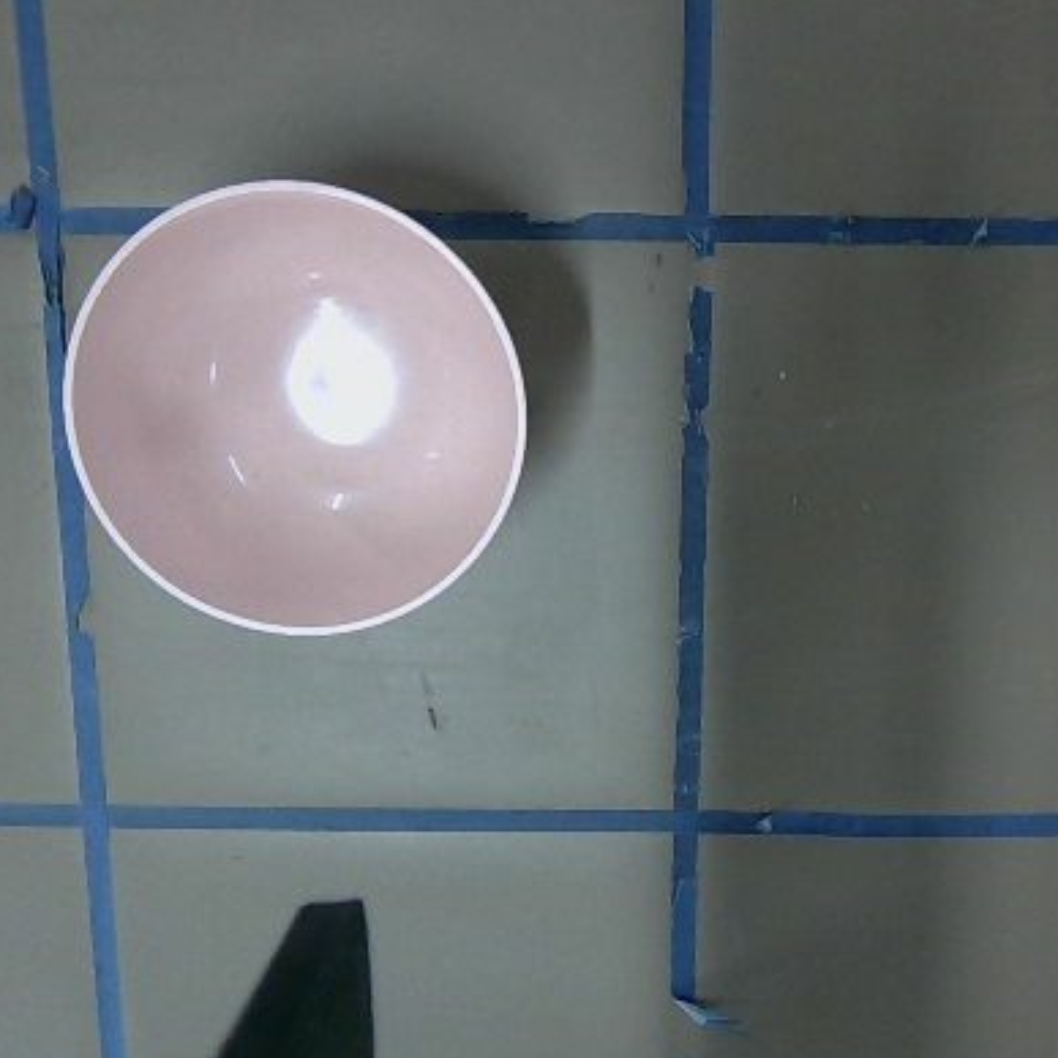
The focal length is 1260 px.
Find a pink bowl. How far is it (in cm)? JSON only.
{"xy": [298, 391], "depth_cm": 47.3}
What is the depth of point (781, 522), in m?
0.490
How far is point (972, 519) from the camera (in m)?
0.490
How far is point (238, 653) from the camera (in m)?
0.500
